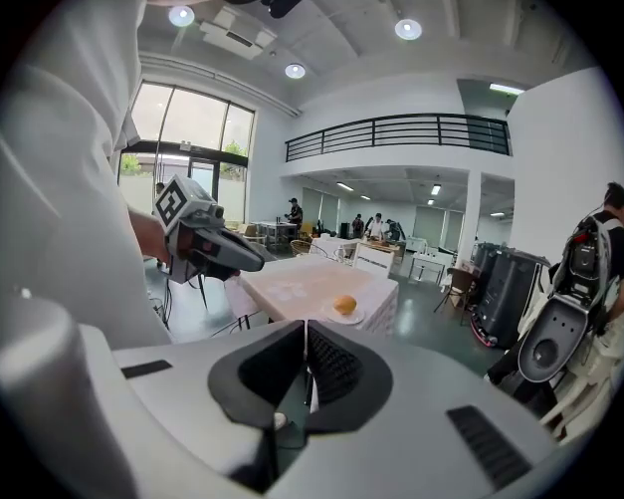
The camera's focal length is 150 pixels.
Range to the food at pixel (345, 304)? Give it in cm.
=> 49.2 centimetres.
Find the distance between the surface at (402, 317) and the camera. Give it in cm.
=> 166.6 centimetres.
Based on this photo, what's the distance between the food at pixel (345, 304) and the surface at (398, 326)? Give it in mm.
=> 1515 millimetres.
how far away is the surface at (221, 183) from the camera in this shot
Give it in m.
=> 3.740 metres.
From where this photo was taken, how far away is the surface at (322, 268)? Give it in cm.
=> 97.2 centimetres.
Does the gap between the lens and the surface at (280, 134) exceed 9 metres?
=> No.
